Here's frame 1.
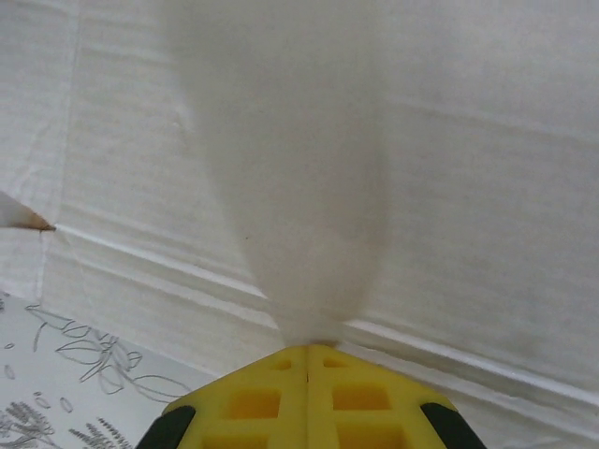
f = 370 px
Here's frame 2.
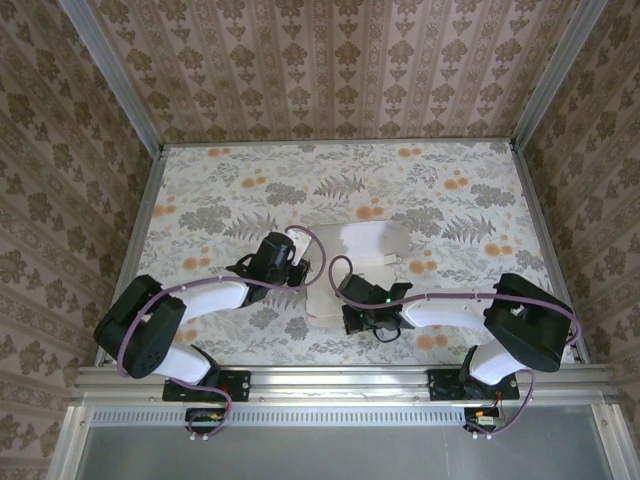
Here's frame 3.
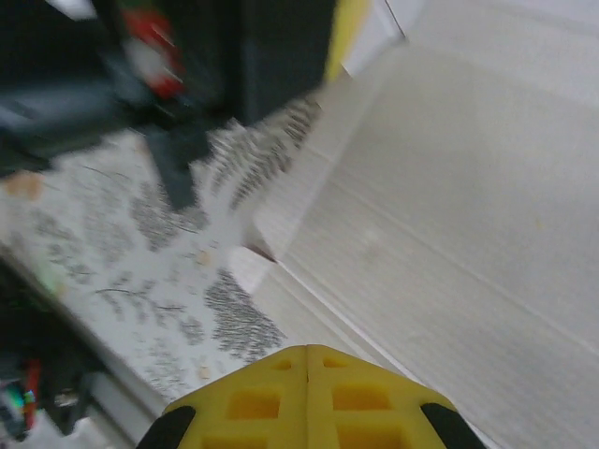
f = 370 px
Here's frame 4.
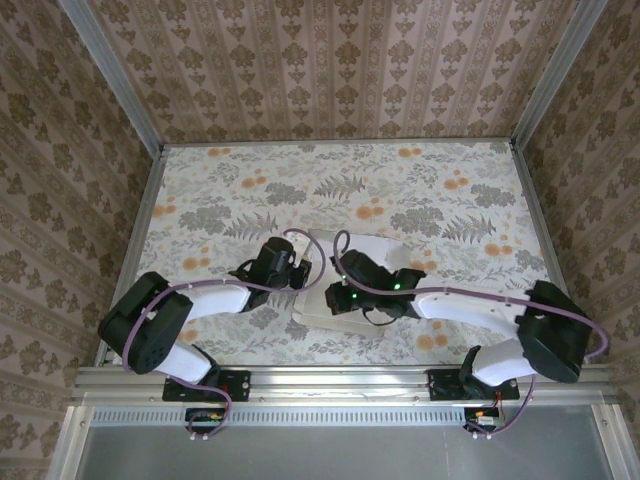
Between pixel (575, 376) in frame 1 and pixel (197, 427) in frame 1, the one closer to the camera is pixel (197, 427) in frame 1.
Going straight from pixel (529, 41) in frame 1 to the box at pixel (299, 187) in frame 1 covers 58 millimeters.
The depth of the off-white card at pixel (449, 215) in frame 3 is 162 millimeters.
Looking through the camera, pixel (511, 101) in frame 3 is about 152 millimeters away.
